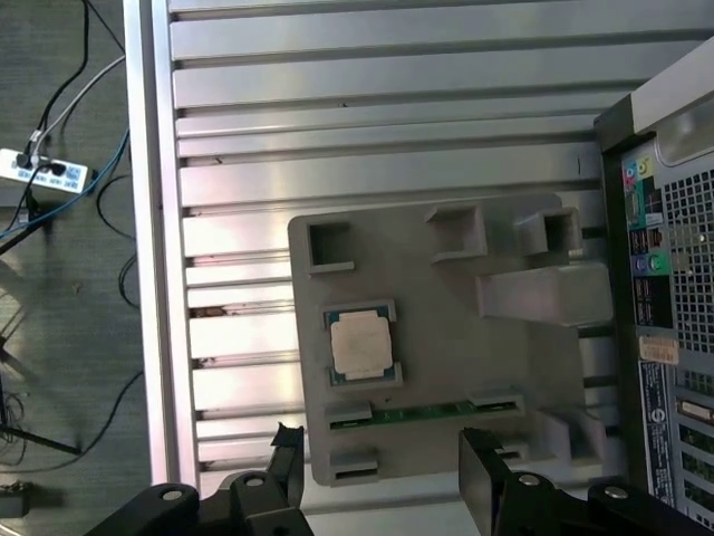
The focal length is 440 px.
How far apart are the surface at (491,314) and the surface at (89,517) in real space, point to point? I need it in m. Roughly is fine.
1.30
Work out how far the surface at (425,484) is from the surface at (661,316). I need it in m. Roughly is fine.
0.21
Range to the surface at (425,484)? I need it in m. Roughly is fine.
0.34
depth from camera for the surface at (587,168)
I need it in m. Roughly is fine.
0.36
please estimate depth for the surface at (286,84)
I need it in m. Roughly is fine.
0.35
